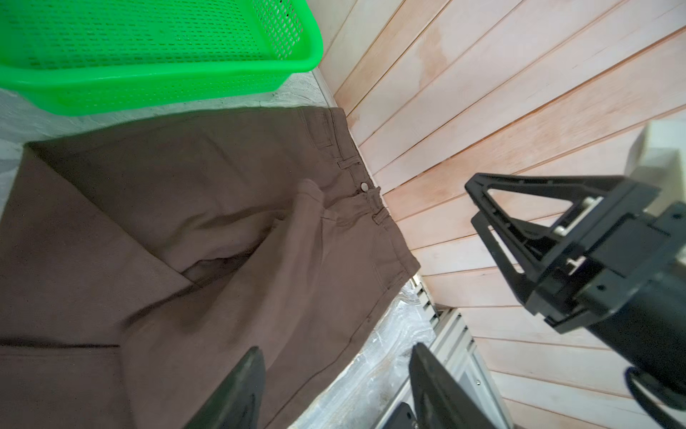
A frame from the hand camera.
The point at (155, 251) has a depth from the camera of 27 cm.
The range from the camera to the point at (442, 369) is 8 cm.
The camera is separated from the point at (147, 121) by 30 cm.
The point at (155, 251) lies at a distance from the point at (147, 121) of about 16 cm.
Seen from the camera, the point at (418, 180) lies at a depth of 48 cm.
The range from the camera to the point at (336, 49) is 50 cm.
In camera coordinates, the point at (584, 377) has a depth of 40 cm.
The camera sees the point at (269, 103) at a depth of 40 cm.
